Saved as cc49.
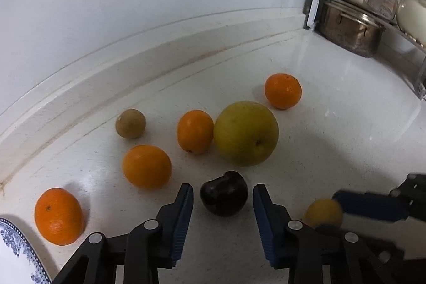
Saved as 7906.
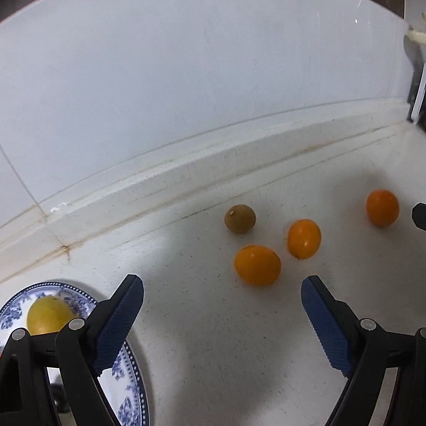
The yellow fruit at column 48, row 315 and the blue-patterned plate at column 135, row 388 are 8 centimetres apart.
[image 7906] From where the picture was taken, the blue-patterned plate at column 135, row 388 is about 12 centimetres away.
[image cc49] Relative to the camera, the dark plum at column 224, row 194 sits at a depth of 11 centimetres.
